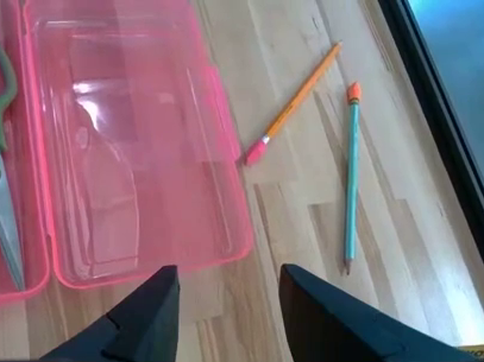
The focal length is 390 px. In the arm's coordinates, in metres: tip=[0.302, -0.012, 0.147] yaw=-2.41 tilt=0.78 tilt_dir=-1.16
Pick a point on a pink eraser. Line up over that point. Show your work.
Pink eraser: at (256, 150)
Going straight down, the gripper lands at: (140, 326)
Offset right in the picture ≈ 0.087 m
Offset up in the picture ≈ 0.143 m
Picture right, in the arm's axes = (cos(yaw), sin(yaw)) = (cos(-2.41), sin(-2.41)) = (-0.744, -0.668)
Picture up, in the arm's axes = (-sin(yaw), cos(yaw)) = (0.668, -0.744)
Move = offset right × picture right + offset up × picture up = 0.087 × (-0.744, -0.668) + 0.143 × (0.668, -0.744) = (0.031, -0.165) m
New position = tip + move = (0.302, -0.012) + (0.031, -0.165) = (0.333, -0.177) m
Distance to move = √(0.031² + (-0.165)²) = 0.168 m
Lined up before moving (within 0.02 m)? 0.168 ≥ 0.02, so no
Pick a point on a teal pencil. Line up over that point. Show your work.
Teal pencil: at (353, 93)
Going straight down, the gripper lands at: (140, 326)
Offset right in the picture ≈ 0.202 m
Offset up in the picture ≈ 0.233 m
Picture right, in the arm's axes = (cos(yaw), sin(yaw)) = (cos(-2.41), sin(-2.41)) = (-0.744, -0.668)
Picture up, in the arm's axes = (-sin(yaw), cos(yaw)) = (0.668, -0.744)
Move = offset right × picture right + offset up × picture up = 0.202 × (-0.744, -0.668) + 0.233 × (0.668, -0.744) = (0.005, -0.308) m
New position = tip + move = (0.302, -0.012) + (0.005, -0.308) = (0.307, -0.320) m
Distance to move = √(0.005² + (-0.308)²) = 0.308 m
Lined up before moving (within 0.02 m)? 0.308 ≥ 0.02, so no
